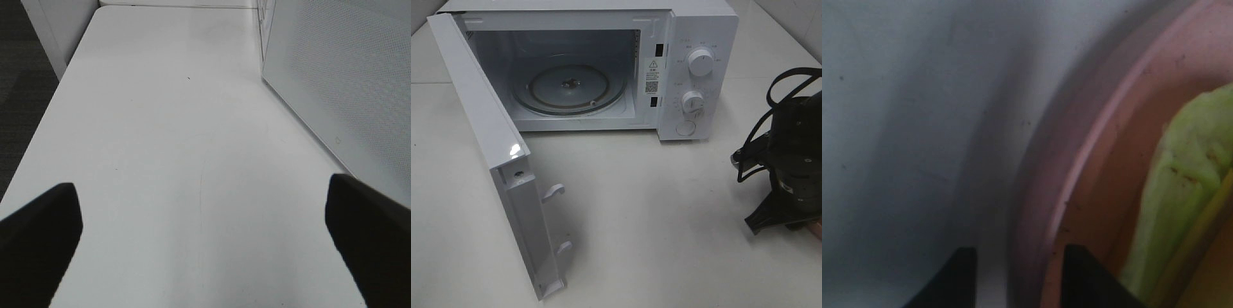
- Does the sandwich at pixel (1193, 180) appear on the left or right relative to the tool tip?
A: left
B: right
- B
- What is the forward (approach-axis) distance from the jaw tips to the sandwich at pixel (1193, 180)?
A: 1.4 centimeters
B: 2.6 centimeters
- B
